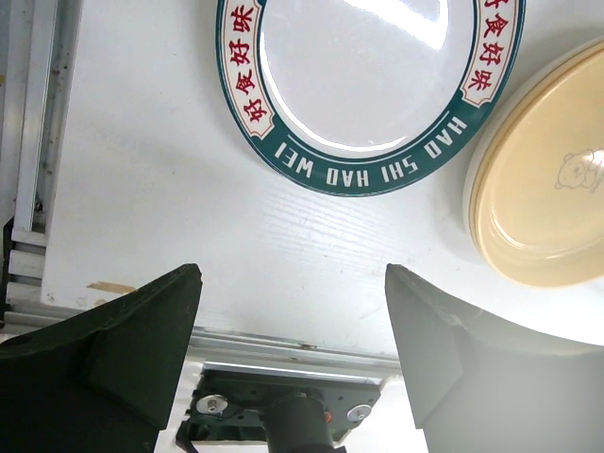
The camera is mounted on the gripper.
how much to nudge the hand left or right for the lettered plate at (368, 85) Something like 0.046 m right.
